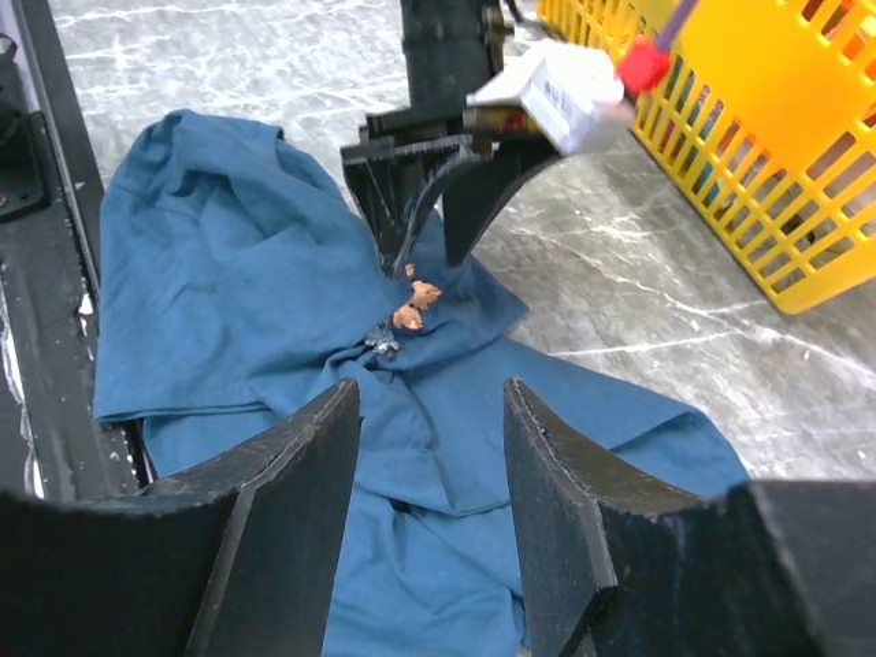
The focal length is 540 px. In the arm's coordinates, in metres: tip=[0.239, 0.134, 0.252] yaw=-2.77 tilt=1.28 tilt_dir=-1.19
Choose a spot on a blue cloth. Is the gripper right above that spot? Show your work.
Blue cloth: at (244, 294)
Where the gripper would land: (447, 487)
Offset right in the picture ≈ -0.142 m
Offset up in the picture ≈ 0.125 m
Picture right, in the arm's axes = (cos(yaw), sin(yaw)) = (cos(-2.77), sin(-2.77)) = (-0.932, -0.363)
Picture up, in the arm's axes = (-sin(yaw), cos(yaw)) = (0.363, -0.932)
Move = offset right * picture right + offset up * picture up = -0.142 * (-0.932, -0.363) + 0.125 * (0.363, -0.932) = (0.178, -0.065) m
Target = tip + move = (0.239, 0.134) + (0.178, -0.065) = (0.417, 0.069) m
Distance to move = sqrt(0.178^2 + (-0.065)^2) = 0.189 m
Lined up (within 0.02 m)? 0.189 >= 0.02, so no
